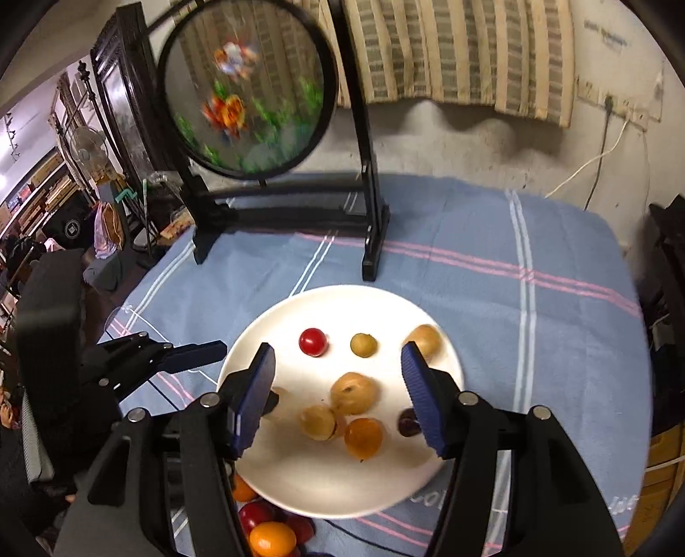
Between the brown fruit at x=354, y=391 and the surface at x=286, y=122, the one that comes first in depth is the brown fruit at x=354, y=391.
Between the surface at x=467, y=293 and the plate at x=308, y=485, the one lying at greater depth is the surface at x=467, y=293.
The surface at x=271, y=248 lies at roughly 0.44 m from the camera.
